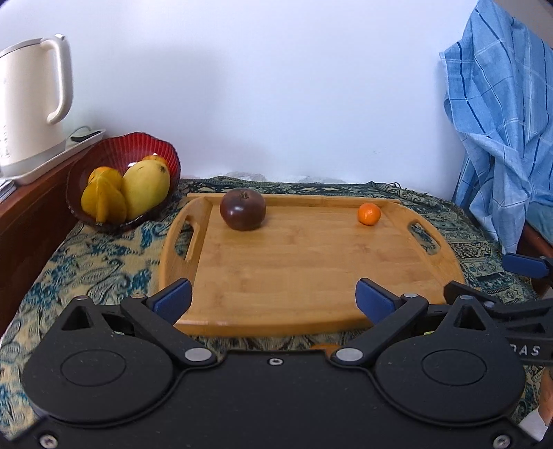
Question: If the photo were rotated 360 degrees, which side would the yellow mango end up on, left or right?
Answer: left

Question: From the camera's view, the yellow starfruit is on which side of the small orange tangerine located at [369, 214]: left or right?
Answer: left

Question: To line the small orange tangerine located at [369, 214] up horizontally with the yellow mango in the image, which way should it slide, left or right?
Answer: left

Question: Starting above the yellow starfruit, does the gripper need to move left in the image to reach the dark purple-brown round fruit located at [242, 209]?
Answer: no

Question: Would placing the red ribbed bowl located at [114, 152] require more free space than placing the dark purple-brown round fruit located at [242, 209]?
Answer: yes

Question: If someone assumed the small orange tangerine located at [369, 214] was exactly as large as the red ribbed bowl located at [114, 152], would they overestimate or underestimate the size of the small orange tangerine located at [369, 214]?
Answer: overestimate

